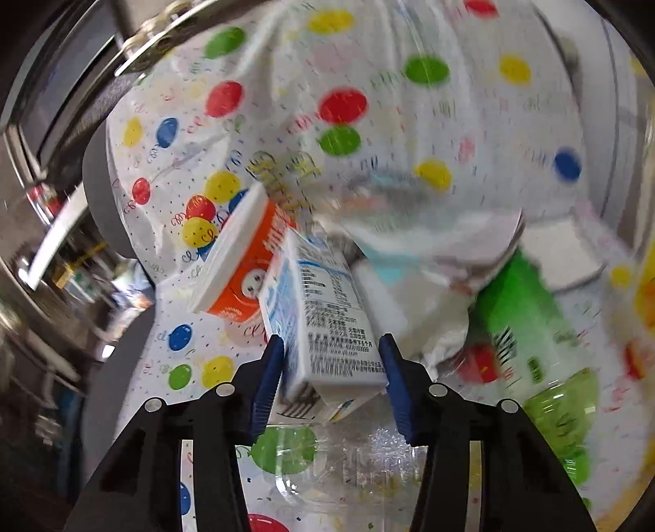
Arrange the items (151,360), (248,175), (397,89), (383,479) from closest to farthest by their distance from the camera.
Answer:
1. (383,479)
2. (397,89)
3. (248,175)
4. (151,360)

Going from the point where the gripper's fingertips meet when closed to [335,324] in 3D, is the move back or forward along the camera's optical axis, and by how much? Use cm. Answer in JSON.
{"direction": "back", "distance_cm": 2.4}

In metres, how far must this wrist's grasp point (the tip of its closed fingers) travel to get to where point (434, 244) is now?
0.081

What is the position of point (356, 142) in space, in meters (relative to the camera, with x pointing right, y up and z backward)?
(0.027, 0.143, -0.236)

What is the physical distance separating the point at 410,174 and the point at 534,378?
0.223 metres

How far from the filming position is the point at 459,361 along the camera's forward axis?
0.546ft

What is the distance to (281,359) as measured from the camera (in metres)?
0.102

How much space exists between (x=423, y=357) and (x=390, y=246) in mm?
69

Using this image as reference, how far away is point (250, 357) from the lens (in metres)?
0.226

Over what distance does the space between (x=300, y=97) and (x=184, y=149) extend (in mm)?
150

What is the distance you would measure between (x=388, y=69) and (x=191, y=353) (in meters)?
0.396

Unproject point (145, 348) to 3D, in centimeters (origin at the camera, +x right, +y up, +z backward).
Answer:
(-28.5, -10.7, -30.2)

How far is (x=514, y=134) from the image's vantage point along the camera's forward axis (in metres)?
0.195

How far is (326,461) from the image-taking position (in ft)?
0.455

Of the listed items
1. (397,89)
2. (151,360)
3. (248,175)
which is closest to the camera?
(397,89)

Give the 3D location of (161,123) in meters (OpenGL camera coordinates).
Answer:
(-0.217, 0.199, -0.223)

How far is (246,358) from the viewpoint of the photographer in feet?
0.750

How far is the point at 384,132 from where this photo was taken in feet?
0.745

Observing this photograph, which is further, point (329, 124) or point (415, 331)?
point (329, 124)

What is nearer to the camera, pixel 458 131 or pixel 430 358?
pixel 430 358

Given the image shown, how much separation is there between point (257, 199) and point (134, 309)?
51.60 inches

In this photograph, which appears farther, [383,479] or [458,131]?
[458,131]

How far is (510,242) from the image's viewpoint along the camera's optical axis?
133 mm

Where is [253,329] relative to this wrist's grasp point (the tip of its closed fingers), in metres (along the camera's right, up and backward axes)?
(-0.082, -0.019, -0.126)

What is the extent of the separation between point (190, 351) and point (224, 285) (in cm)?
15.4

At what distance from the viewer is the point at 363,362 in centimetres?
9.9

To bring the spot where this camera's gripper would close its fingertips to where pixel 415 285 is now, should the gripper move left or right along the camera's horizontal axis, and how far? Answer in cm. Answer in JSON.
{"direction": "right", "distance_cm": 4.5}
